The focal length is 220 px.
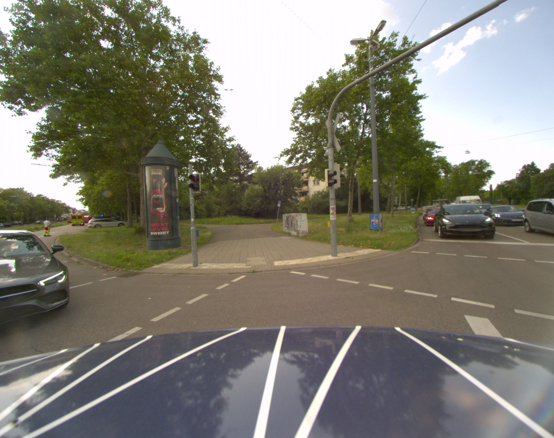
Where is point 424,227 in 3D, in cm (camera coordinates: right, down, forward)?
(1189, 65, 1755)

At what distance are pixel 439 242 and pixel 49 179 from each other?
28.4 meters

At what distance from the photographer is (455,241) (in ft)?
32.9

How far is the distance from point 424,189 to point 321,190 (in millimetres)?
29744

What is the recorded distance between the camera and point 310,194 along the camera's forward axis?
2284 inches

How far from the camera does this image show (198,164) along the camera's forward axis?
1715 cm

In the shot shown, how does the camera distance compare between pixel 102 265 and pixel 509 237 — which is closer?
pixel 102 265

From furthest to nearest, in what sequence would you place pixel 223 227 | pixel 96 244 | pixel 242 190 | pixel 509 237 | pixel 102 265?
pixel 242 190 → pixel 223 227 → pixel 96 244 → pixel 509 237 → pixel 102 265

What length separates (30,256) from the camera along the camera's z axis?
543 centimetres

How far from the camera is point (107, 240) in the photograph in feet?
49.5

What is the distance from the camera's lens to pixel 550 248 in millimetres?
7498

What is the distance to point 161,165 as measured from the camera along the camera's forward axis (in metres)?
10.4

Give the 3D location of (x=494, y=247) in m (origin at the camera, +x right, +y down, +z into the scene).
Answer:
(8.19, 1.08, 8.13)

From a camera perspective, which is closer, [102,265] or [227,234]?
[102,265]

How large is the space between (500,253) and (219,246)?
1188cm

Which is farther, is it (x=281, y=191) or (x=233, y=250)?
(x=281, y=191)

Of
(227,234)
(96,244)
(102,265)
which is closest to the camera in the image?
(102,265)

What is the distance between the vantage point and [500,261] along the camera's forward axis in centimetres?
621

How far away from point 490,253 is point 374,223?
5.42 meters

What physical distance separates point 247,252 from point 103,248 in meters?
7.98

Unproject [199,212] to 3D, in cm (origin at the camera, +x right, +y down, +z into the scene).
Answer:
(-1412, -116, 4128)

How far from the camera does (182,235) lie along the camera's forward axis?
56.6ft

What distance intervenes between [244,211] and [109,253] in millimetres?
28663
